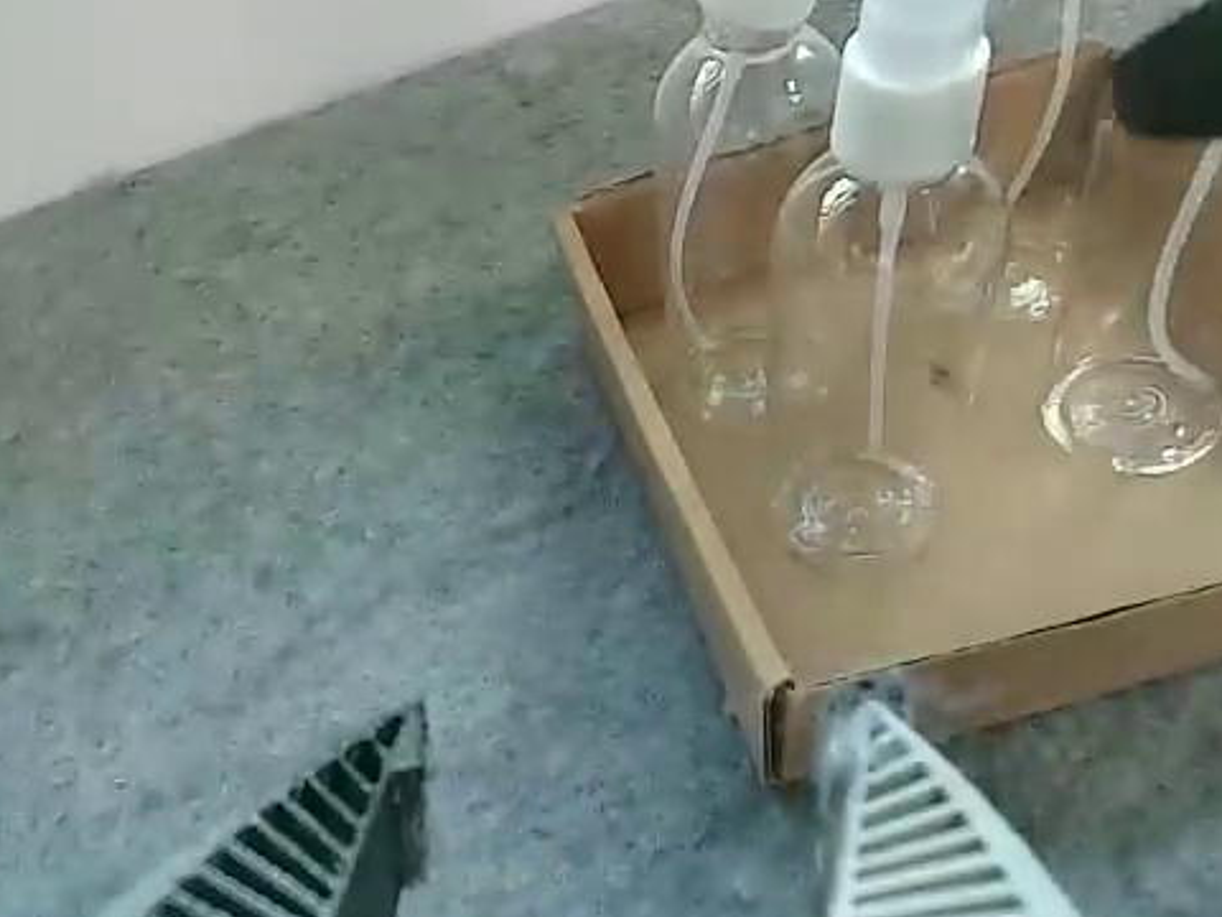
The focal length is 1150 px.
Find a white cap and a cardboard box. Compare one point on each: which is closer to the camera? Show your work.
White cap: at (915, 57), depth ≈ 17.6 cm
Cardboard box: at (1067, 582), depth ≈ 25.4 cm
Depths: 17.6 < 25.4
Closer: white cap
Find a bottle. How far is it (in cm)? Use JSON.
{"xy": [894, 222], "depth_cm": 19.9}
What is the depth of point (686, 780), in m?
0.25
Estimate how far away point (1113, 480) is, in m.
0.27
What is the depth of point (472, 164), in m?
0.39
